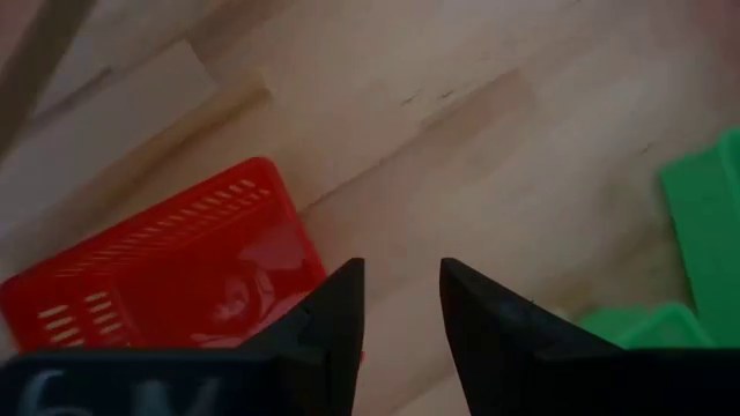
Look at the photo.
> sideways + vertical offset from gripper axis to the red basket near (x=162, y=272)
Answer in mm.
145 mm to the left, then 63 mm down
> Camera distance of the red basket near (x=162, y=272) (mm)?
239 mm
